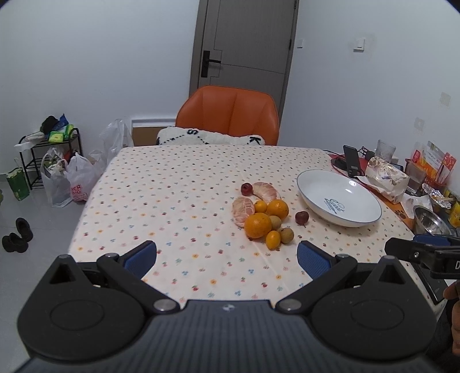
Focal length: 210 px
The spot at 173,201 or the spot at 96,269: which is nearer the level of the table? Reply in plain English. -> The one that's lower is the spot at 173,201.
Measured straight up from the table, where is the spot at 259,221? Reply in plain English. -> Relative to the table, the height of the spot at 259,221 is 3.4 centimetres.
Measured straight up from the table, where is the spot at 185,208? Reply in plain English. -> Measured up from the table, the spot at 185,208 is at 0.0 centimetres.
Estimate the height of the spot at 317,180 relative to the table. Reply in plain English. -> The spot at 317,180 is 2.3 centimetres above the table.
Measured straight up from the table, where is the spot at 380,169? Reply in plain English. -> Measured up from the table, the spot at 380,169 is at 6.6 centimetres.
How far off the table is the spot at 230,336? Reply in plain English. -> The spot at 230,336 is 17.8 centimetres above the table.
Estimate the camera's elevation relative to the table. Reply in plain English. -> The camera is 23.4 centimetres above the table.
